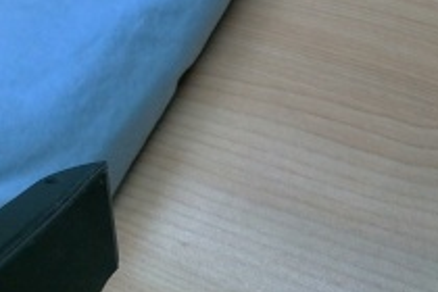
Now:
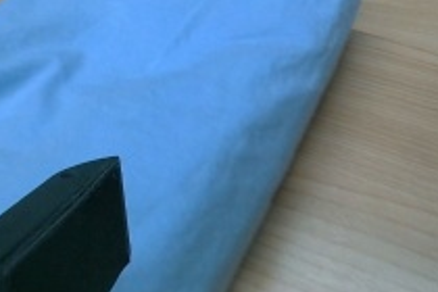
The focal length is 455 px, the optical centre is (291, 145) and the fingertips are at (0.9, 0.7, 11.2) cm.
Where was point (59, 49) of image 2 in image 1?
out of view
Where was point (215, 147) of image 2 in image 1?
[112, 25]
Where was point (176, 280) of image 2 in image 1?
[67, 138]
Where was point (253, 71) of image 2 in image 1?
out of view
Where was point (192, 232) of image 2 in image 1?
[86, 95]
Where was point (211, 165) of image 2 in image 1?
[107, 39]
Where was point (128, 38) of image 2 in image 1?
out of view
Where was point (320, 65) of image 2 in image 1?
out of view
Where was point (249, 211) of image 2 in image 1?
[147, 87]
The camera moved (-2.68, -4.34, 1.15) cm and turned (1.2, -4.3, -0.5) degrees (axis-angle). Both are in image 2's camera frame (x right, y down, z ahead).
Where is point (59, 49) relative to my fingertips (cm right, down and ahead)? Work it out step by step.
Same point in image 1: out of view, so can't triangulate
Depth: about 22.2 cm
Right of the camera = (x - centre x) * depth / focal length = (59 - 291) * 22.2 / 455 = -11.3 cm
Down from the camera = (y - centre y) * depth / focal length = (49 - 145) * 22.2 / 455 = -4.7 cm
From the fingertips = (right, down, depth) - fingertips = (-11.3, -4.7, 22.2) - (0.9, 0.7, 11.2) = (-12.2, -5.4, 11.0) cm
Between the fingers? no
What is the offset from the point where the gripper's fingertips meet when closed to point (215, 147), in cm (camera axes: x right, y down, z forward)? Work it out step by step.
Same point in image 1: (112, 25)
Lens distortion: small
With the camera's turn undone = (112, 25) rotated by (-1.2, 4.3, 0.5) degrees = (152, 37)
Disparity in y = 37 - 147 = -110 px
Pixels from centre = 37 - 145 = -108 px
Depth = (focal length * move down - pixels from centre * move ahead) / disparity = (455 * (-4.34) - (-108) * 1.15) / (-110) = (-1974.7 - (-124.2)) / (-110) = -1850.5 / (-110) = 16.8 cm
Right of the camera = (x - centre x) * depth / focal length = (215 - 291) * 16.8 / 455 = -2.8 cm
Down from the camera = (y - centre y) * depth / focal length = (147 - 145) * 16.8 / 455 = 0.1 cm
From the fingertips = (right, down, depth) - fingertips = (-2.8, 0.1, 16.8) - (0.9, 0.7, 11.2) = (-3.7, -0.6, 5.6) cm
Between the fingers? no
